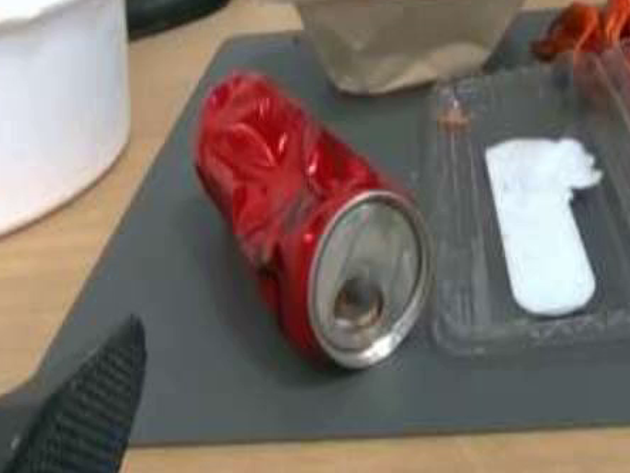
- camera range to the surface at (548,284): 279 mm
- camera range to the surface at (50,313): 335 mm
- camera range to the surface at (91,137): 415 mm
